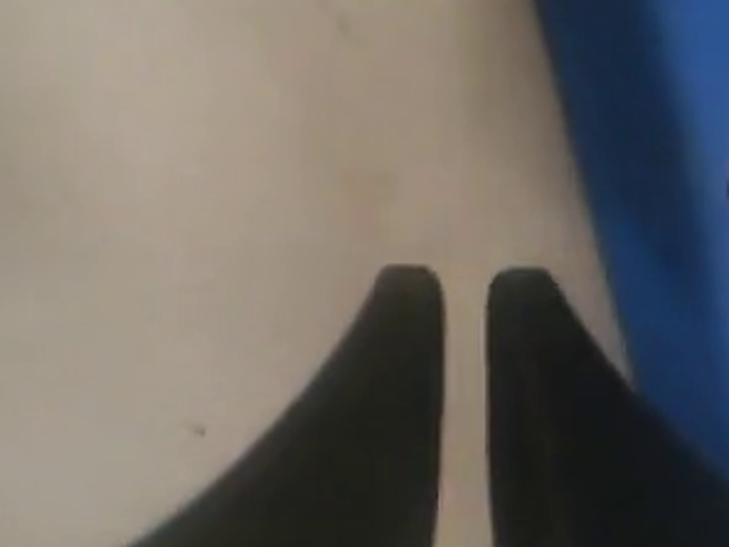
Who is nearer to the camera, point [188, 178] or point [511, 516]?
Point [511, 516]
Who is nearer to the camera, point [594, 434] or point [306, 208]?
Point [594, 434]
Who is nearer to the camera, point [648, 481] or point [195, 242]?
Point [648, 481]
